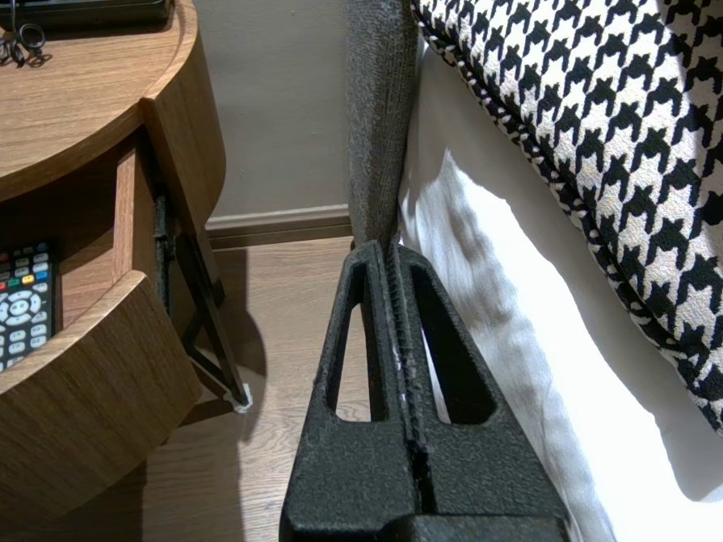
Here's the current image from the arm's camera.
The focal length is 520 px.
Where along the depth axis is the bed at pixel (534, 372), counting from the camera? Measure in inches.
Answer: I'd say 12.0 inches.
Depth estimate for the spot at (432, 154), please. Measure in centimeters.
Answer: Maybe 44.8 centimeters.
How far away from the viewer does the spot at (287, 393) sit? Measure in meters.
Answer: Depth: 0.857 meters.
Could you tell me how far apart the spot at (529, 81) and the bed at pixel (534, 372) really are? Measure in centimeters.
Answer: About 16.3 centimeters.
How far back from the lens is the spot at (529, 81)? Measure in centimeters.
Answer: Depth: 29.0 centimeters.
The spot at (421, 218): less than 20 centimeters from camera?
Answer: No.
